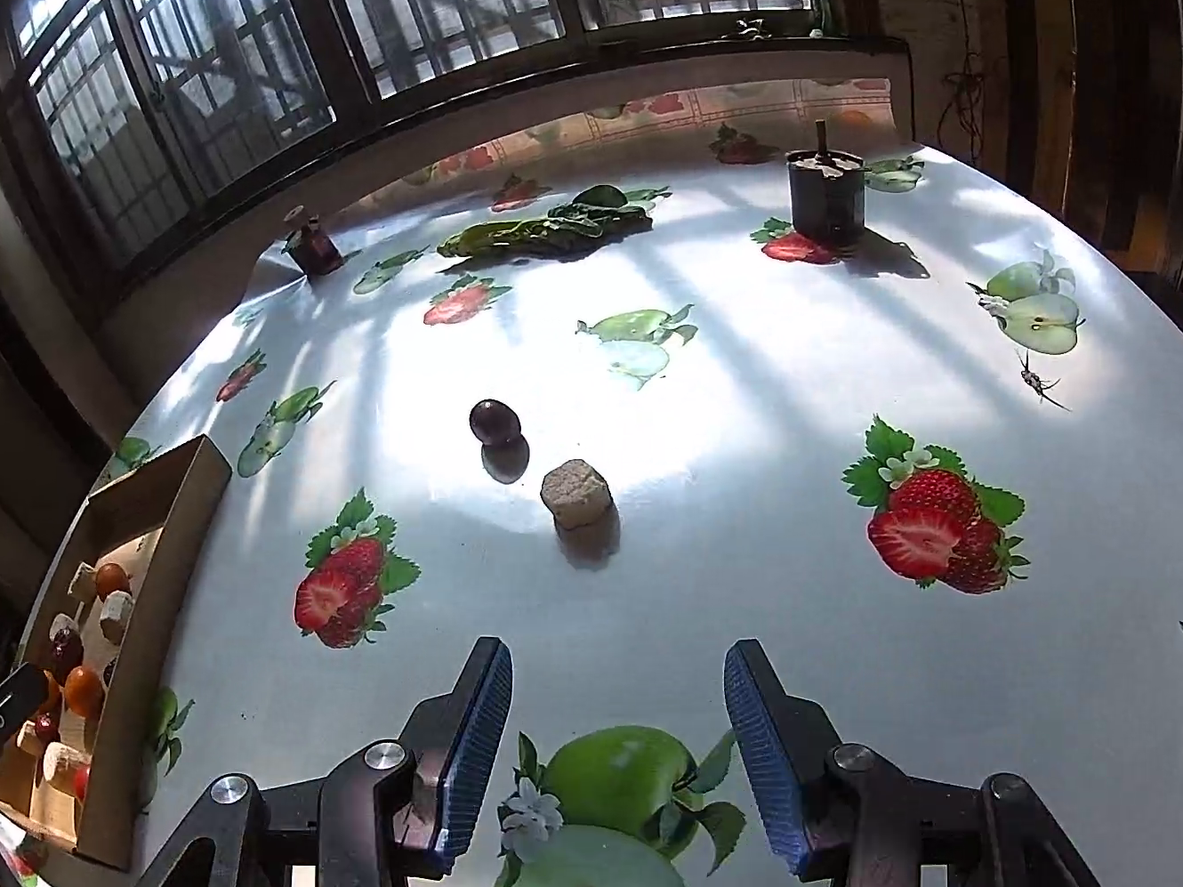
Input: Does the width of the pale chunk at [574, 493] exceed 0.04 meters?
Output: Nope.
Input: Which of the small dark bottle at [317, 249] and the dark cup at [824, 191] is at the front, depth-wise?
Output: That would be the dark cup.
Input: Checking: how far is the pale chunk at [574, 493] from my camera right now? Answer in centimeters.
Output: I'd estimate 22.0 centimeters.
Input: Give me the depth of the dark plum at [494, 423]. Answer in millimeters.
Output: I'd estimate 261 millimeters.
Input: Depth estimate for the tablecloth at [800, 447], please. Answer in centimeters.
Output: Roughly 22.9 centimeters.
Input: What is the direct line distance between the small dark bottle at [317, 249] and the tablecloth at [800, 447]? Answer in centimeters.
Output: 67.7 centimeters or so.
